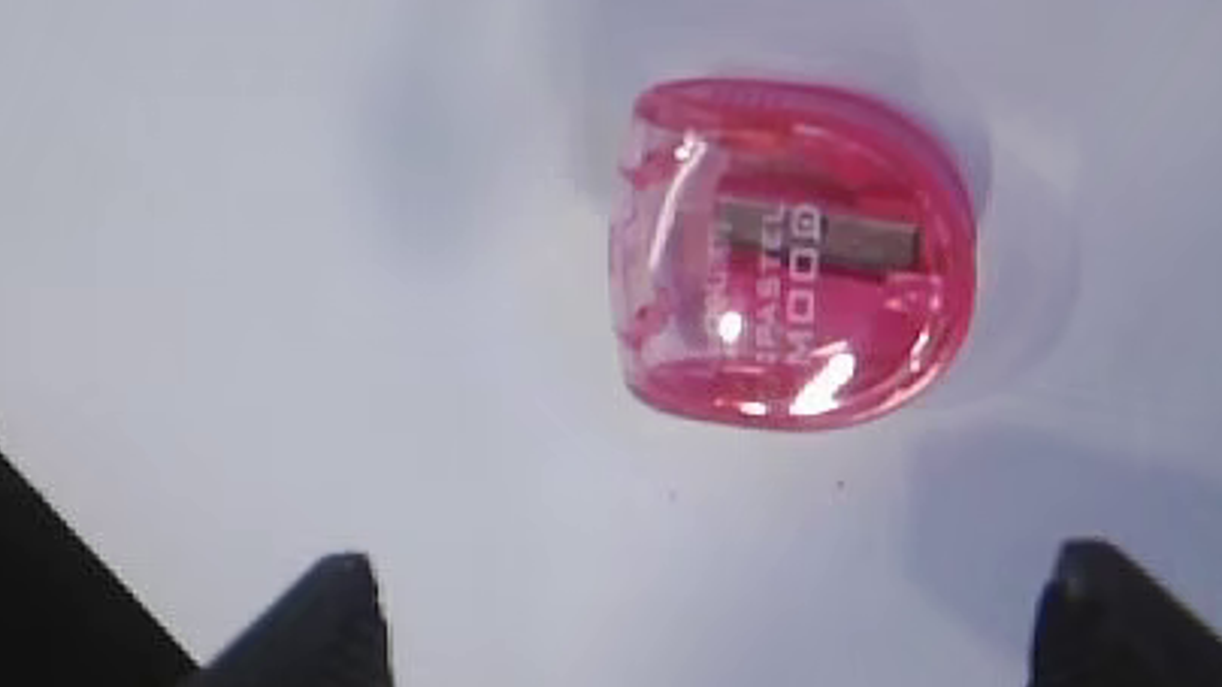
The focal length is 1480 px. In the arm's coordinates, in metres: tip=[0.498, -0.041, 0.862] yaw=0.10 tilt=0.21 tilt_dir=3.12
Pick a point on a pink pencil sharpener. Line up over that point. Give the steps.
Pink pencil sharpener: pixel (790, 258)
Going straight down, the gripper lands at: (780, 344)
Error right in the picture ~ 0.001 m
Error up in the picture ~ 0.009 m
Picture right, in the arm's axes = (cos(yaw), sin(yaw)) = (cos(0.10), sin(0.10)) = (0.995, 0.100)
Picture up, in the arm's axes = (-sin(yaw), cos(yaw)) = (-0.100, 0.995)
Move = error right * picture right + error up * picture up = 0.001 * (0.995, 0.100) + 0.009 * (-0.100, 0.995) = (0.000, 0.009) m
New position = tip + move = (0.498, -0.041) + (0.000, 0.009) = (0.498, -0.032) m
Length of the move = sqrt(0.000**2 + 0.009**2) = 0.009 m
Lined up before moving (within 0.02 m)? 0.009 < 0.02, so yes
